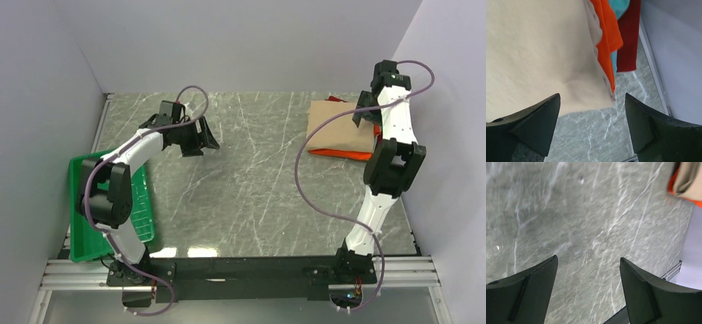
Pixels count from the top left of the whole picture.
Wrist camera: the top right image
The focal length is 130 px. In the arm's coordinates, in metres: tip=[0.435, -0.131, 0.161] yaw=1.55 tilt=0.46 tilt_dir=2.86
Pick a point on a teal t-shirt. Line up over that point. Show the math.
Teal t-shirt: at (619, 7)
Spot straight below the gripper: (590, 88)
Error right in the image ~ 0.045 m
Error up in the image ~ 0.095 m
Image right, in the arm's axes = (cos(yaw), sin(yaw)) = (cos(1.55), sin(1.55)) = (0.021, 1.000)
Image up, in the arm's axes = (-sin(yaw), cos(yaw)) = (-1.000, 0.021)
Move = error right * image right + error up * image up = 0.045 * (0.021, 1.000) + 0.095 * (-1.000, 0.021) = (-0.094, 0.047) m
Goal = tip + move = (0.435, -0.131) + (-0.094, 0.047) = (0.341, -0.084) m
Distance to move = sqrt((-0.094)**2 + 0.047**2) = 0.105 m
Lined up before the move (within 0.02 m)? 0.105 >= 0.02, so no
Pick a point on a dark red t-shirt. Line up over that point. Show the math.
Dark red t-shirt: at (629, 37)
Spot straight below the gripper: (590, 88)
Error right in the image ~ 0.069 m
Error up in the image ~ 0.052 m
Image right, in the arm's axes = (cos(yaw), sin(yaw)) = (cos(1.55), sin(1.55)) = (0.021, 1.000)
Image up, in the arm's axes = (-sin(yaw), cos(yaw)) = (-1.000, 0.021)
Move = error right * image right + error up * image up = 0.069 * (0.021, 1.000) + 0.052 * (-1.000, 0.021) = (-0.051, 0.070) m
Goal = tip + move = (0.435, -0.131) + (-0.051, 0.070) = (0.384, -0.061) m
Distance to move = sqrt((-0.051)**2 + 0.070**2) = 0.087 m
Lined up before the move (within 0.02 m)? 0.087 >= 0.02, so no
